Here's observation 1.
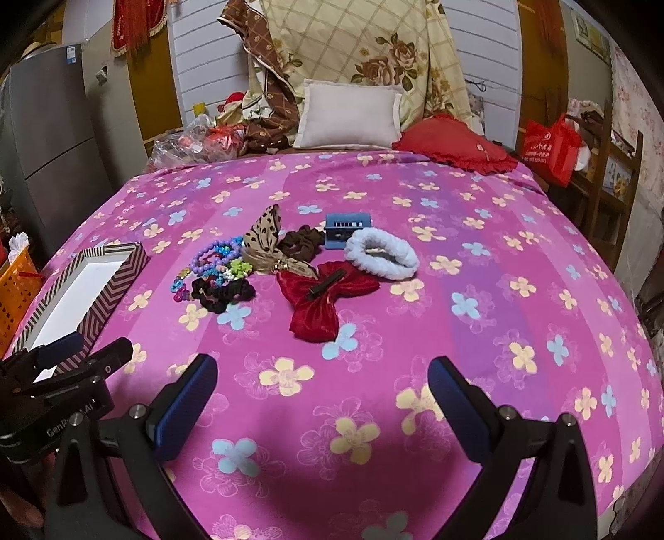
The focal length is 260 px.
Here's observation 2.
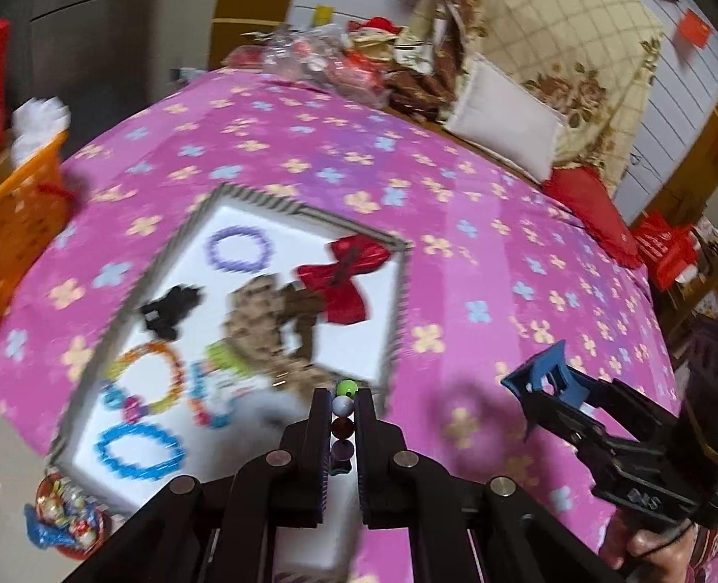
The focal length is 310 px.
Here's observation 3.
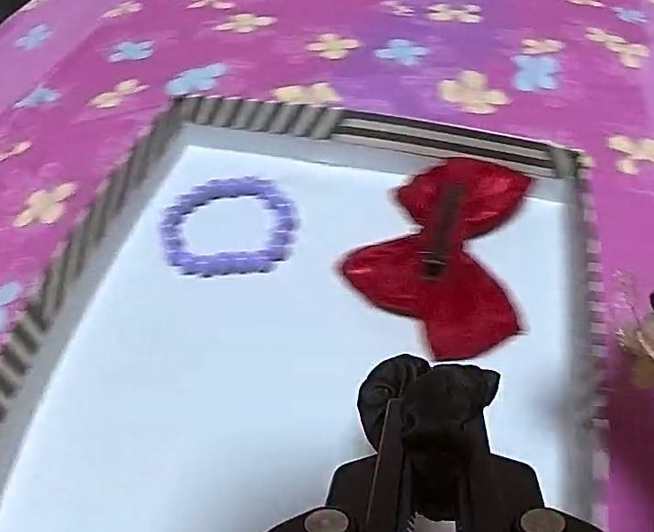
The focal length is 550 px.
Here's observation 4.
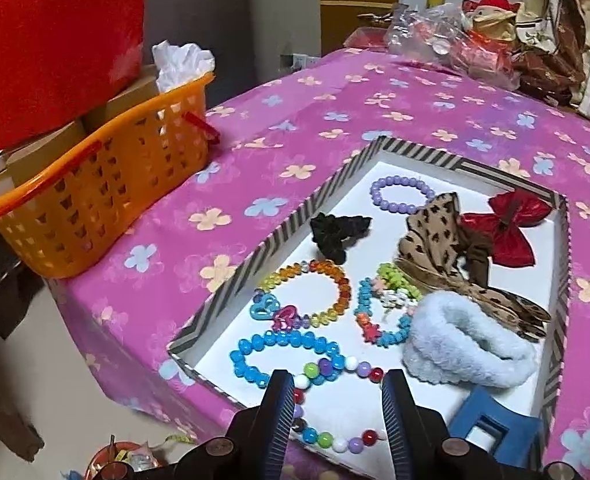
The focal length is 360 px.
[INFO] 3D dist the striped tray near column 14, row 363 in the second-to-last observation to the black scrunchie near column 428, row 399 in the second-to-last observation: 17.6 cm
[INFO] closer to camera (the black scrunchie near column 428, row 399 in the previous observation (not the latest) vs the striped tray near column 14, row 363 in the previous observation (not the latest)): The black scrunchie
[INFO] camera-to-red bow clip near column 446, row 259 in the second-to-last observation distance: 23.6 cm
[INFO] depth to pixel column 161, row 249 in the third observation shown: 26.9 cm
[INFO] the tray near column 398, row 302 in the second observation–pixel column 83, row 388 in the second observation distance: 28.8 cm
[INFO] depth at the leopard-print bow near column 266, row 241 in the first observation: 29.3 cm
